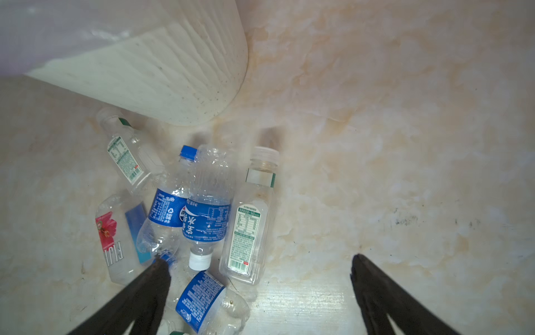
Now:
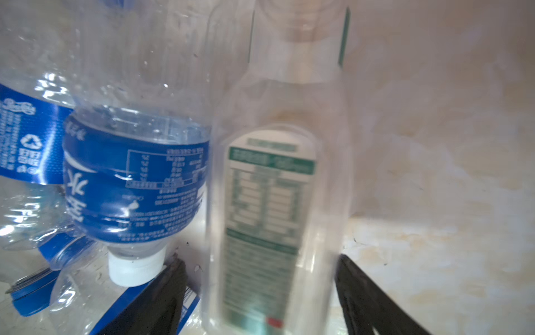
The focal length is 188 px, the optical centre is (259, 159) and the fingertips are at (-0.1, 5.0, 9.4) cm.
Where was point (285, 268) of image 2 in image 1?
[250, 243]
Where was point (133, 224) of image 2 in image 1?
[207, 233]
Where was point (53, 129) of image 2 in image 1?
[177, 205]
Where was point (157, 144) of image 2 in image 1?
[216, 205]
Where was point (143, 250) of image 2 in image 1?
[205, 251]
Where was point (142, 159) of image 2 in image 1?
[212, 210]
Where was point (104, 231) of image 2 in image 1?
[199, 237]
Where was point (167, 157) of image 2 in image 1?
[219, 209]
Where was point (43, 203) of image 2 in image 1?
[166, 236]
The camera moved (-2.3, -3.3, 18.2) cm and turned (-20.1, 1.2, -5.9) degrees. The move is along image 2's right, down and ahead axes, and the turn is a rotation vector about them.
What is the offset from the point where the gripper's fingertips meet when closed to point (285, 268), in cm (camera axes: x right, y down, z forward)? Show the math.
Match in image 1: (250, 243)
Lens distortion: small
Without the rotation = (250, 243) rotated by (20.1, -1.2, 5.9) degrees = (242, 171)
Parallax in y = 171 - 268 = -97 px
Pixels from centre = 171 - 159 = 12 px
Depth = (focal length * move down - pixels from centre * move ahead) / parallax = (188 * (-3.3) - 12 * 18.2) / (-97) = (-620.4 - 218.4) / (-97) = -838.8 / (-97) = 8.6 cm
Right of the camera: about 1.2 cm
Down from the camera: about 4.7 cm
From the fingertips = (right, down, depth) - fingertips = (1.2, 4.7, 8.6) - (-0.1, 5.0, 9.4) = (1.3, -0.3, -0.8) cm
Between the fingers? yes
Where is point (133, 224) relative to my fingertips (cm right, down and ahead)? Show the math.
Match in image 1: (207, 233)
Lens distortion: small
Without the rotation = (207, 233) rotated by (20.1, -1.2, 5.9) degrees = (203, 158)
Parallax in x = 203 - 133 = 70 px
Pixels from centre = 203 - 259 = -56 px
Depth = (focal length * move right - pixels from centre * move ahead) / parallax = (188 * (-2.3) - (-56) * 18.2) / 70 = (-432.4 - (-1019.2)) / 70 = 586.8 / 70 = 8.4 cm
Right of the camera: about -5.6 cm
Down from the camera: about 2.7 cm
From the fingertips = (right, down, depth) - fingertips = (-5.6, 2.7, 8.4) - (-0.1, 5.0, 9.4) = (-5.5, -2.3, -1.0) cm
Between the fingers? no
